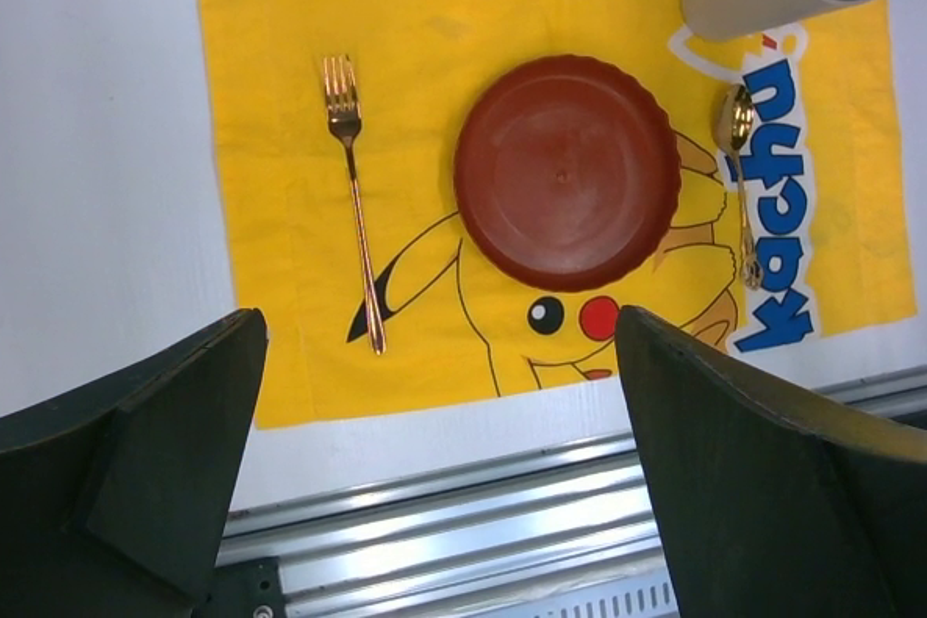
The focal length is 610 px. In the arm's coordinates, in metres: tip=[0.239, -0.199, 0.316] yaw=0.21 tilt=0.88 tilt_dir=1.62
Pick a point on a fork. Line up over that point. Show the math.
Fork: at (338, 69)
Spot straight below the gripper: (365, 269)
Gap right in the image ~ -0.019 m
Gap up in the image ~ 0.144 m
Image right, in the arm's axes = (cos(yaw), sin(yaw)) = (cos(0.21), sin(0.21)) = (0.978, 0.208)
Image up, in the arm's axes = (-sin(yaw), cos(yaw)) = (-0.208, 0.978)
Move = gap right * image right + gap up * image up = -0.019 * (0.978, 0.208) + 0.144 * (-0.208, 0.978) = (-0.049, 0.137) m
Target = tip + move = (0.239, -0.199) + (-0.049, 0.137) = (0.190, -0.062) m
Distance to move = sqrt((-0.049)**2 + 0.137**2) = 0.145 m
Already lined up (within 0.02 m)? 0.145 >= 0.02, so no
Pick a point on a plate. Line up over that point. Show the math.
Plate: at (568, 160)
Spot straight below the gripper: (365, 269)
Gap right in the image ~ 0.153 m
Gap up in the image ~ 0.083 m
Image right, in the arm's axes = (cos(yaw), sin(yaw)) = (cos(0.21), sin(0.21)) = (0.978, 0.208)
Image up, in the arm's axes = (-sin(yaw), cos(yaw)) = (-0.208, 0.978)
Move = gap right * image right + gap up * image up = 0.153 * (0.978, 0.208) + 0.083 * (-0.208, 0.978) = (0.132, 0.113) m
Target = tip + move = (0.239, -0.199) + (0.132, 0.113) = (0.371, -0.086) m
Distance to move = sqrt(0.132**2 + 0.113**2) = 0.174 m
Already lined up (within 0.02 m)? 0.174 >= 0.02, so no
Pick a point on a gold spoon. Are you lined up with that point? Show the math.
Gold spoon: at (733, 121)
Spot straight below the gripper: (365, 269)
Gap right in the image ~ 0.283 m
Gap up in the image ~ 0.115 m
Image right, in the arm's axes = (cos(yaw), sin(yaw)) = (cos(0.21), sin(0.21)) = (0.978, 0.208)
Image up, in the arm's axes = (-sin(yaw), cos(yaw)) = (-0.208, 0.978)
Move = gap right * image right + gap up * image up = 0.283 * (0.978, 0.208) + 0.115 * (-0.208, 0.978) = (0.253, 0.171) m
Target = tip + move = (0.239, -0.199) + (0.253, 0.171) = (0.492, -0.028) m
Distance to move = sqrt(0.253**2 + 0.171**2) = 0.305 m
Lined up (within 0.02 m)? 0.305 >= 0.02, so no
